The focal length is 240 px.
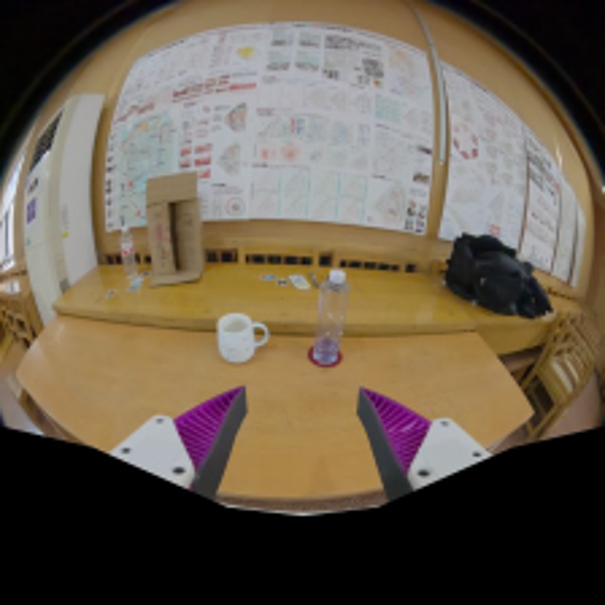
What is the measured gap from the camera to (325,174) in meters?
0.890

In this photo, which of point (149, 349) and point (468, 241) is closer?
point (149, 349)

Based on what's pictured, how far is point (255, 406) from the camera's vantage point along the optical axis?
450mm

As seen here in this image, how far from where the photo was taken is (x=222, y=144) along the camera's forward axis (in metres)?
0.794

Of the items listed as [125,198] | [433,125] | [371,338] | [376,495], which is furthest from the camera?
[125,198]

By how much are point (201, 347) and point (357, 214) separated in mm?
823

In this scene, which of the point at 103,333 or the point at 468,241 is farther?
the point at 468,241

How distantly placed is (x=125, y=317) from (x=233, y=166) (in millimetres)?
727

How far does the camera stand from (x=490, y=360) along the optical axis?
0.587 metres

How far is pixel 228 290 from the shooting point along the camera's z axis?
2.579 ft

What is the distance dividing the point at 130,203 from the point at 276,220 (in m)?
0.768

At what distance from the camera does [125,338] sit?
1.846 feet

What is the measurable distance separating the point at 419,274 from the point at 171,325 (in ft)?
3.671

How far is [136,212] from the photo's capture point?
891mm

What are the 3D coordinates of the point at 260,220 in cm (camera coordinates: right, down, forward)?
(-18.5, -35.7, 98.3)

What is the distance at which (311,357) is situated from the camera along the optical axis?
597 mm

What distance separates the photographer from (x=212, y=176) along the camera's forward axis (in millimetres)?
861

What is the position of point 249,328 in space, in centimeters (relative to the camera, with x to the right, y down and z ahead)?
(-12.1, 6.0, 53.1)

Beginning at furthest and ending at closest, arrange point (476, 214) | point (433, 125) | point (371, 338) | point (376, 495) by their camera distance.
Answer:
point (476, 214) → point (433, 125) → point (371, 338) → point (376, 495)

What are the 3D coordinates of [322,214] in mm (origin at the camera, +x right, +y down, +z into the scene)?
(86, -377, 976)

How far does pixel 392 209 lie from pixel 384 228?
9.9 centimetres

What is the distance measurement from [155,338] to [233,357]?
273mm

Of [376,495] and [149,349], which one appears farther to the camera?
[149,349]
